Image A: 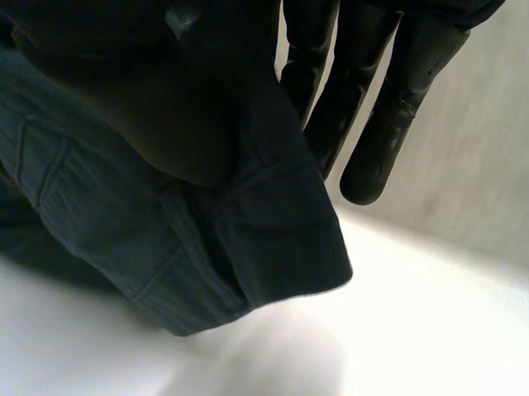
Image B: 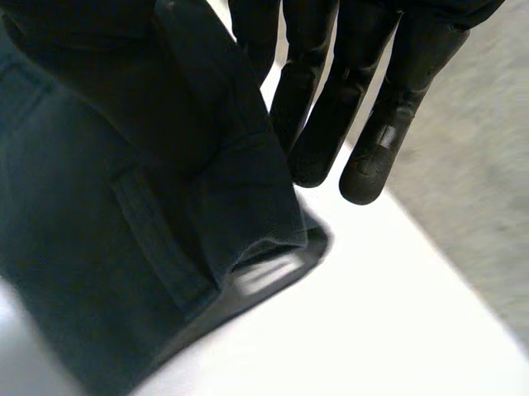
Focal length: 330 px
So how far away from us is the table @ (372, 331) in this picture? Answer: around 33.4 cm
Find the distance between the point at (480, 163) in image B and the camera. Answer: around 55.4 cm
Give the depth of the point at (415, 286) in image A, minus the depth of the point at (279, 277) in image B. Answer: 8.4 cm
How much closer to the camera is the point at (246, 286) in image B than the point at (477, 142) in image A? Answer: 28.6 cm
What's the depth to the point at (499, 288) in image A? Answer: around 44.1 cm
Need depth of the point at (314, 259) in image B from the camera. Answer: around 34.7 cm
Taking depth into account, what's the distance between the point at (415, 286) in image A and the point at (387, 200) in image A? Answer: around 27.3 cm
